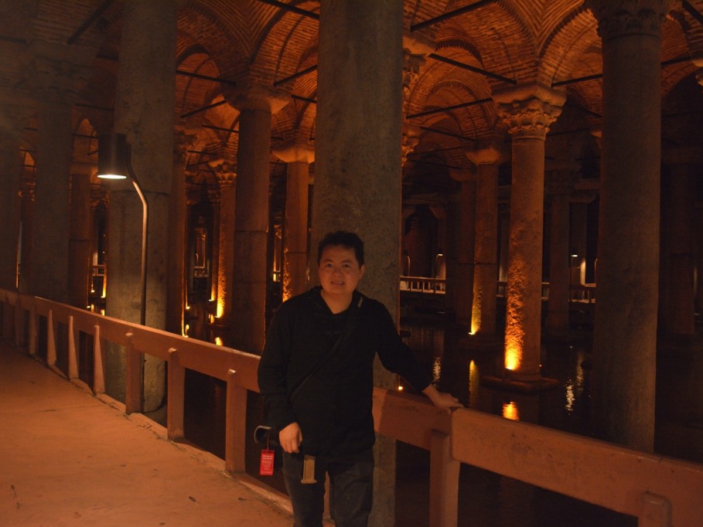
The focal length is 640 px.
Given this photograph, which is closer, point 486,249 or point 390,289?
point 390,289

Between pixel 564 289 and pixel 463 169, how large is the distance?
4917 millimetres

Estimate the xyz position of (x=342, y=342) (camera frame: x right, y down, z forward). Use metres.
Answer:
(-0.04, 0.31, 2.48)

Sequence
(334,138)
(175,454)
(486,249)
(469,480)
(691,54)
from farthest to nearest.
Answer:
1. (486,249)
2. (691,54)
3. (469,480)
4. (175,454)
5. (334,138)

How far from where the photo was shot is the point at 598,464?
2168 millimetres

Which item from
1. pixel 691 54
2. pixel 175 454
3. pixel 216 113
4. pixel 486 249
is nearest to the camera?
pixel 175 454

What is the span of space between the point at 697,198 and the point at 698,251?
184 cm

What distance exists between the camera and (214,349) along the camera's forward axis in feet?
14.3

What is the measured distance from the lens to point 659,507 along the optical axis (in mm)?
1971

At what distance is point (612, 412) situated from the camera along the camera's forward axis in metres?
6.71

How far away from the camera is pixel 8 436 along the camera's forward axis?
491 centimetres

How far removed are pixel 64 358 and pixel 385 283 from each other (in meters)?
7.85

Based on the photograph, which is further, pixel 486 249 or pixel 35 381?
pixel 486 249

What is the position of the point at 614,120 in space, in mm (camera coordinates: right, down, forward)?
(2741, -1497, 6766)

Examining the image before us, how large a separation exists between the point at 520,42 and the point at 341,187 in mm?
9205

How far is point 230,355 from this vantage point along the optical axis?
164 inches

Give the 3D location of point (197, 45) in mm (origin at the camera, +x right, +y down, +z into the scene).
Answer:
(-3281, -4656, 13602)

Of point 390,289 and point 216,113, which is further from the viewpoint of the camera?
point 216,113

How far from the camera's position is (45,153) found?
10.3 meters

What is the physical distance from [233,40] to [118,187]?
654cm

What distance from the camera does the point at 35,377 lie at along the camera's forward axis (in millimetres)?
7333

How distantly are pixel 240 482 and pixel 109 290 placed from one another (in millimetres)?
3439

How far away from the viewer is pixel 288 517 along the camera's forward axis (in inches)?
137
